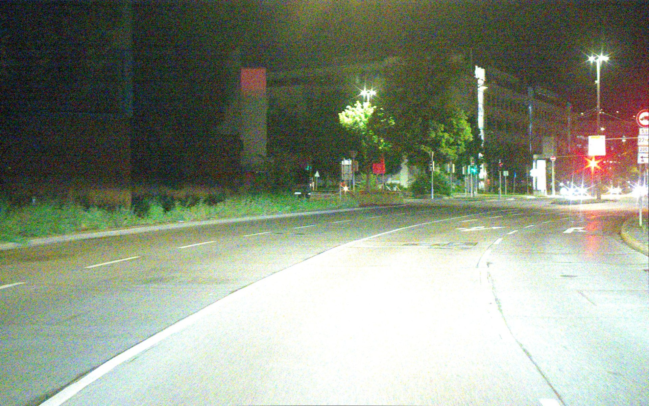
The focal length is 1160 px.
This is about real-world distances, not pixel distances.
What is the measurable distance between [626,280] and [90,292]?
8607 millimetres

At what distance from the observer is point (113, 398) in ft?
26.5

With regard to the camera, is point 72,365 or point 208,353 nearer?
point 72,365

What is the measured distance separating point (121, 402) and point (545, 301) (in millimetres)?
8542

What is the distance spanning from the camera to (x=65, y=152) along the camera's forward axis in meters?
47.4

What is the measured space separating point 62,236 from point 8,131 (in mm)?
19698

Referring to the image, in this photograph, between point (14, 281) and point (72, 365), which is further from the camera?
point (14, 281)

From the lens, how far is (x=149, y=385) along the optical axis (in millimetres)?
8672

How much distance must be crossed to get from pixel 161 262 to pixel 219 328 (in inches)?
383

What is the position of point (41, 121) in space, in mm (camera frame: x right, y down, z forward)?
(-11340, -3104, 46784)

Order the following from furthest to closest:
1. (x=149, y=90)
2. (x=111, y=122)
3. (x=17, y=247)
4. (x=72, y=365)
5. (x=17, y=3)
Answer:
(x=149, y=90), (x=111, y=122), (x=17, y=3), (x=17, y=247), (x=72, y=365)

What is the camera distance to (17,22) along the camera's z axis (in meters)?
35.5

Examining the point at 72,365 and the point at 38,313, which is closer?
the point at 72,365

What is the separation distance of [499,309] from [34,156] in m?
35.1

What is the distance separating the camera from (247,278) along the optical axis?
18.5m

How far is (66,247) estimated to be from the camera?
25.5 m

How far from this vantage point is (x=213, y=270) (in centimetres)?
1994

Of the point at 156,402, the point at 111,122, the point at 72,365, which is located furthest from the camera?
the point at 111,122

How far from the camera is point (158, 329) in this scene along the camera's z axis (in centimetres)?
1179

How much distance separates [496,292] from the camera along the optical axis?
16.4m

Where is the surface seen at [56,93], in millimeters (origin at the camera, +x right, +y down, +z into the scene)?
(-8968, -3526, 39115)

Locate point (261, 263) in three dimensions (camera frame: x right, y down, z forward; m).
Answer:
(-1.14, 1.20, 21.83)

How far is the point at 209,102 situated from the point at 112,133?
10.7 metres
